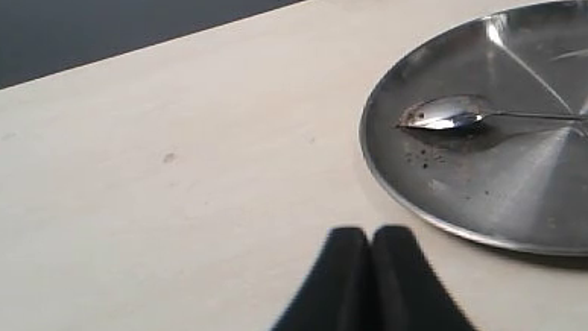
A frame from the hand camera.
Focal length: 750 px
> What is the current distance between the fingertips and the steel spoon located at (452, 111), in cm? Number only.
36.6
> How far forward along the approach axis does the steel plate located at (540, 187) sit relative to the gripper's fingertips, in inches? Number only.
10.6
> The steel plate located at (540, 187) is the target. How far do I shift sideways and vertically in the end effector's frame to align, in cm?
right: 9.8, then down: 12.7
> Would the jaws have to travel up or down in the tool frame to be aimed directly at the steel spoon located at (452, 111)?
down
